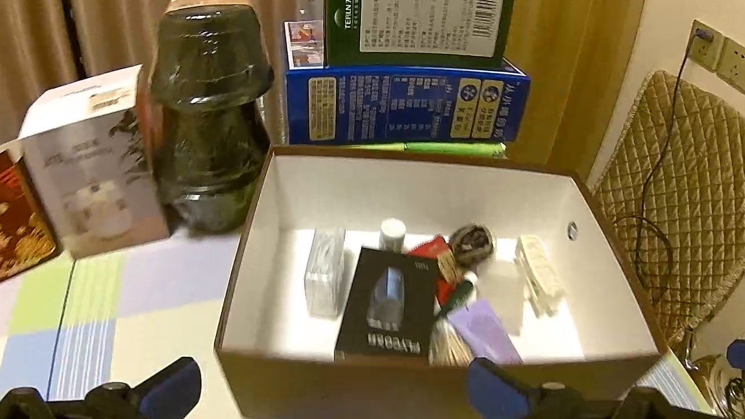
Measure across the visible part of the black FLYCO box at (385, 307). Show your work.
Actual size ≈ 7.8 cm
Opposite edges: (347, 302), (433, 315)
Size in the image = √((433 − 347)² + (315 − 302)²) = 87 px
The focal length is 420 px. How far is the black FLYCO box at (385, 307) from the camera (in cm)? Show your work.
Distance = focal length × actual size / size in the image = 420 × 7.8 / 87 = 37.7 cm
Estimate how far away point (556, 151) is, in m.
0.850
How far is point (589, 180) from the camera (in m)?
0.955
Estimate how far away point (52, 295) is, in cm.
41.1
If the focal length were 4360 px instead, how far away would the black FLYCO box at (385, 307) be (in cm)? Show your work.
Distance = focal length × actual size / size in the image = 4360 × 7.8 / 87 = 390.9 cm
